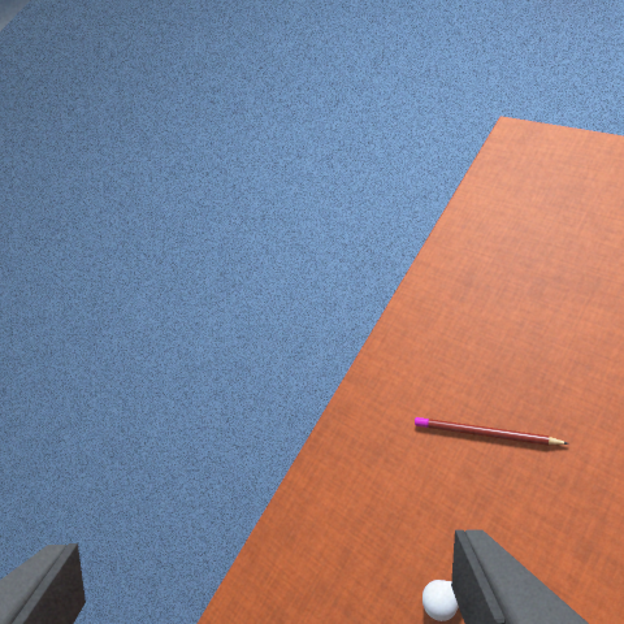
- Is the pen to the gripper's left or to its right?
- Right
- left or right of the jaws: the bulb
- Right
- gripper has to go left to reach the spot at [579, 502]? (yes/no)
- No
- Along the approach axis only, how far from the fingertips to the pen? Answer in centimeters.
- Approximately 26.0cm
